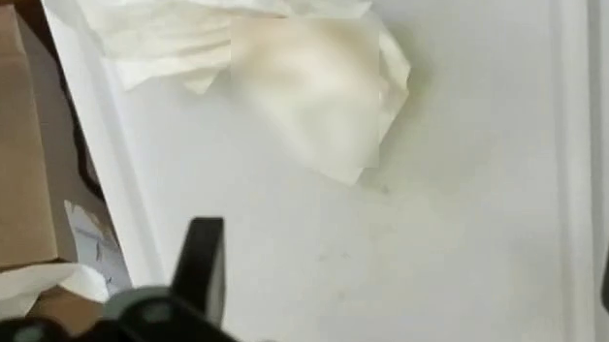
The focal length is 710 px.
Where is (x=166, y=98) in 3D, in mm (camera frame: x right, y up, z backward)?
(-75, 40, -385)

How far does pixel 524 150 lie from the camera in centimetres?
42.7

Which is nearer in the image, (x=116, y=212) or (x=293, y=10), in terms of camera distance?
(x=293, y=10)

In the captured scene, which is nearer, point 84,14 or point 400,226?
point 84,14

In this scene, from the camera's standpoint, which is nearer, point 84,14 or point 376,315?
point 84,14

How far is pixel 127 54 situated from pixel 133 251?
131mm

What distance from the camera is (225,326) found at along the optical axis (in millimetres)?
443

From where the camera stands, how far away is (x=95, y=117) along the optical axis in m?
0.384

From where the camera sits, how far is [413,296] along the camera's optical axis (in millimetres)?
453

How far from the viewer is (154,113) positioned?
0.387 meters

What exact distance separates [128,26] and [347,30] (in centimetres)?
10.3

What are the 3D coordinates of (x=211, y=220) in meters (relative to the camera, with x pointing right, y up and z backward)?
(-0.020, -0.011, -0.152)

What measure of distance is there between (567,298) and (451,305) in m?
0.078

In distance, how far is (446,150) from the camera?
0.420 m

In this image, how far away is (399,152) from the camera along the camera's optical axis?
41.6 cm

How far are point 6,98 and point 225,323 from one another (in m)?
0.342

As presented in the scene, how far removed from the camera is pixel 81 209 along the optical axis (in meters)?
0.603

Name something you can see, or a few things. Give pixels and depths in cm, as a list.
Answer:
- chopping board (477, 160): 42.5 cm
